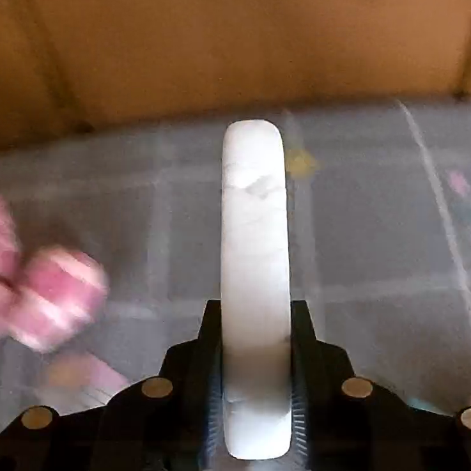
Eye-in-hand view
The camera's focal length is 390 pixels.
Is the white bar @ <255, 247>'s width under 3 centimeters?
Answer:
yes
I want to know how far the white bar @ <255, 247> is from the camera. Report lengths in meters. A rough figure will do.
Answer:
0.11
